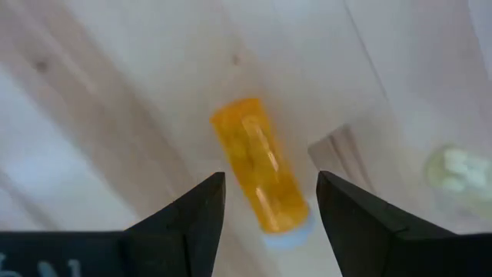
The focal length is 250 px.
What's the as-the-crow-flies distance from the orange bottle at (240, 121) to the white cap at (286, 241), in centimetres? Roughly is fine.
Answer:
about 8 cm
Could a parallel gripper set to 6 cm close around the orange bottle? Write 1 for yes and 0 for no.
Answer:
1
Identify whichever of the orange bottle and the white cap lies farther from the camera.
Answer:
the white cap
